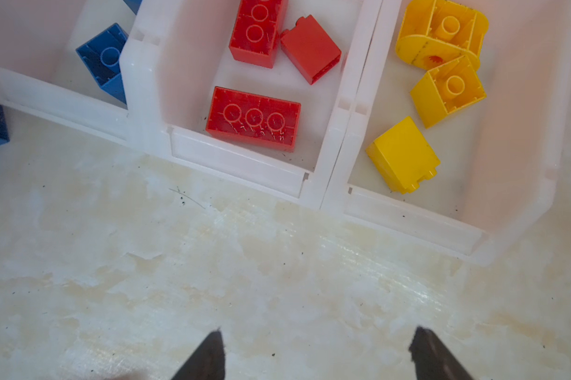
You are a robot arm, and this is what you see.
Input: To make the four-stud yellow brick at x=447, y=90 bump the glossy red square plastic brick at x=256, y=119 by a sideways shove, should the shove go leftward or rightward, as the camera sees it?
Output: leftward
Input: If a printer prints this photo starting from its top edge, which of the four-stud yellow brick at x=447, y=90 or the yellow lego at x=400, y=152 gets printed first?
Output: the four-stud yellow brick
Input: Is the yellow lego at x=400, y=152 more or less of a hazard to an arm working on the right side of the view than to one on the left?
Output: more
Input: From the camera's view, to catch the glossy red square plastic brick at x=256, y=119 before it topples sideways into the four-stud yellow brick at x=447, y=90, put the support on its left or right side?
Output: right
